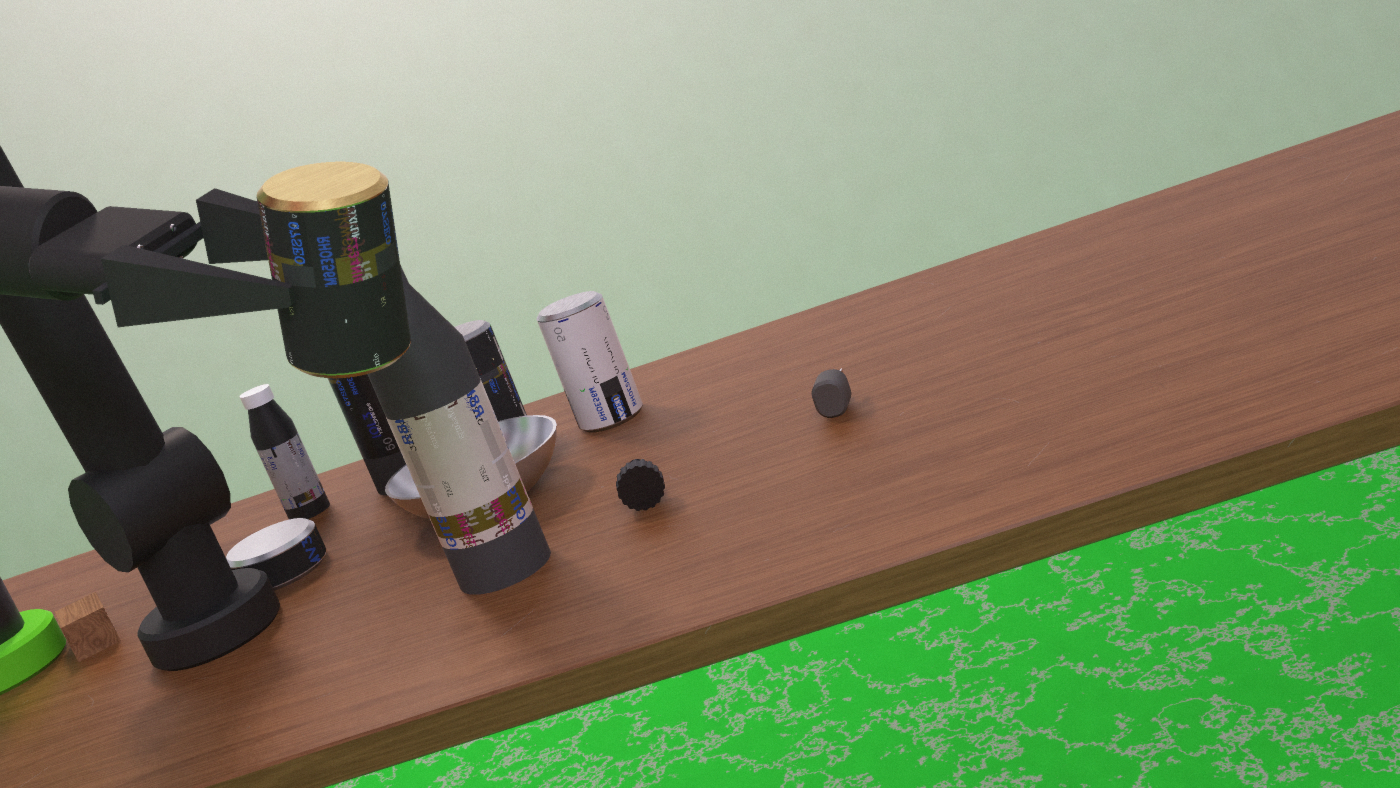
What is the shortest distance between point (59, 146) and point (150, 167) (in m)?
0.232

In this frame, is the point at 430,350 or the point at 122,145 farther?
the point at 122,145

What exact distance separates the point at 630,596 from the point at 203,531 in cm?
39.4

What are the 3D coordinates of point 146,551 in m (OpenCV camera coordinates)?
(-0.436, 0.124, 1.183)

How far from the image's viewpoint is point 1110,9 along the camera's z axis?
10.367 ft

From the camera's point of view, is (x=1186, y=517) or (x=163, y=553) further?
(x=1186, y=517)

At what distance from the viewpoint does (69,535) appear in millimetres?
4021

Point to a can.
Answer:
(590, 361)

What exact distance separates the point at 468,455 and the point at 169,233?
284mm

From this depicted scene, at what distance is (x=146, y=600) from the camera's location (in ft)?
4.637

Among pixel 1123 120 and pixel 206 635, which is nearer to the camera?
pixel 206 635

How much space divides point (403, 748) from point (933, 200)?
256.1cm

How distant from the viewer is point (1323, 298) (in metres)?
1.130

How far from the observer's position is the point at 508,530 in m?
1.135

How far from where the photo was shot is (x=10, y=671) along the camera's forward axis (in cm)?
130.1

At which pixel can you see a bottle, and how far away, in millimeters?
(283,455), 1462 millimeters

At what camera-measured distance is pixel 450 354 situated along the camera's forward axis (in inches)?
43.33

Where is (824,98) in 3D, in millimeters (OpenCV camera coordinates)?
(275, -653, 3314)

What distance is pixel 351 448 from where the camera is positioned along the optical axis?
380.0 cm
